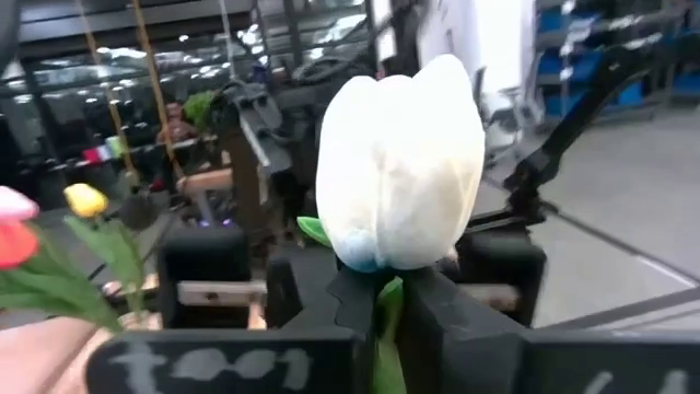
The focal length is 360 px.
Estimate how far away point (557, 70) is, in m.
3.999
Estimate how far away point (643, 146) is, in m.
3.946
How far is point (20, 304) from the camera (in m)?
0.336
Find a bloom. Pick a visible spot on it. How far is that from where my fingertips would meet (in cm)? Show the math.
Where the fingertips would meet: pixel (385, 262), depth ≈ 11.0 cm
Bloom: pixel (401, 164), depth ≈ 8.0 cm
Ahead = object depth - fingertip depth = 8.0 - 11.0 = -3.0 cm
Right of the fingertips ≈ 0.1 cm
Down from the fingertips ≈ -2.7 cm
Distance = √(ahead² + right² + down²) = √((-3.0)² + 0.1² + (-2.7)²) = 4.0 cm
